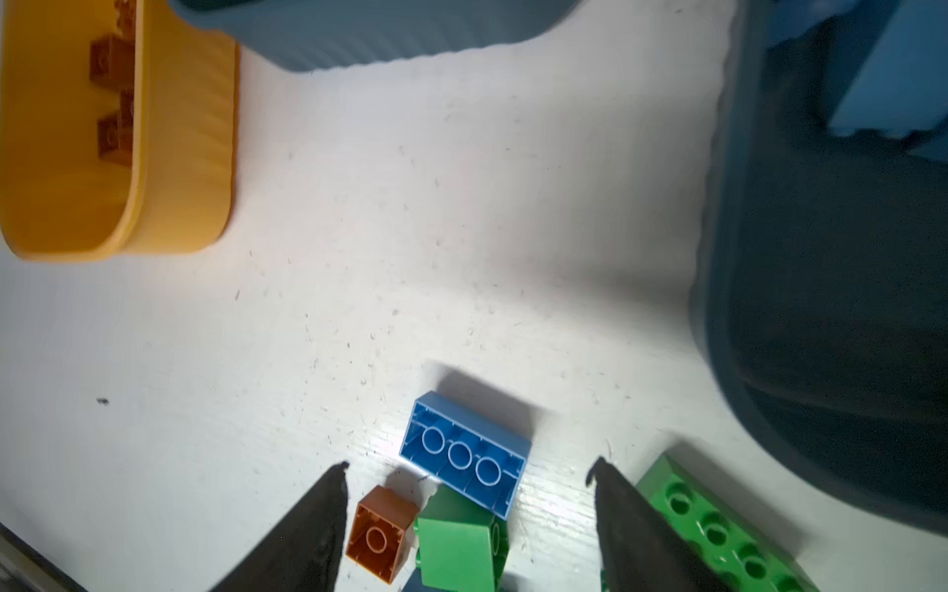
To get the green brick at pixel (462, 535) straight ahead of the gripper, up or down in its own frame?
Down
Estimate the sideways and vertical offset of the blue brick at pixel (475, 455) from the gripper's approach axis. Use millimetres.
Right 3 mm and down 59 mm
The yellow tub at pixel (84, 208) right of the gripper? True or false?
False
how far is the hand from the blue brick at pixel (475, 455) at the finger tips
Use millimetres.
About 80 mm
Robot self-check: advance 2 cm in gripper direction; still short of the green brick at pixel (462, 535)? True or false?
True
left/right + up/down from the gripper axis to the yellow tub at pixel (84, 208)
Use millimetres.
Left 319 mm and up 20 mm
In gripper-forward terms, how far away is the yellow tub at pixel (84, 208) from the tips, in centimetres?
About 21.6 cm
